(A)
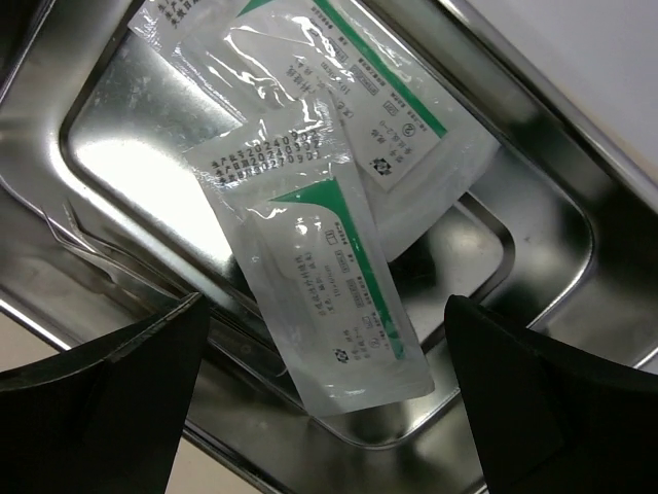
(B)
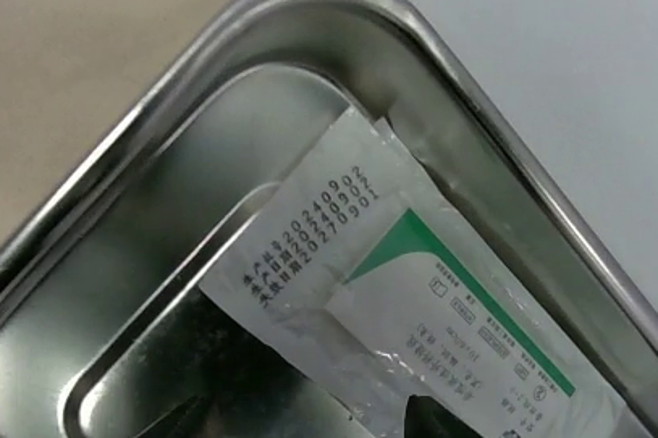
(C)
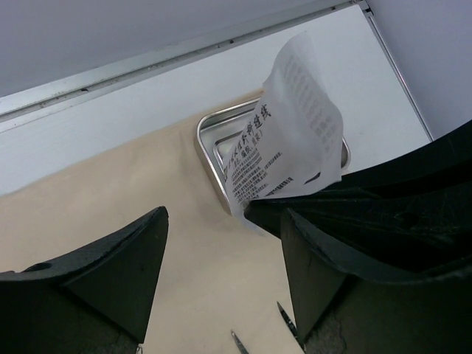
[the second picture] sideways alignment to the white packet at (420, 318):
1.3 inches to the right
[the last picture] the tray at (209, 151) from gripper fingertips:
11.5 inches
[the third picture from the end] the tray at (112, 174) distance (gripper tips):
3.7 inches
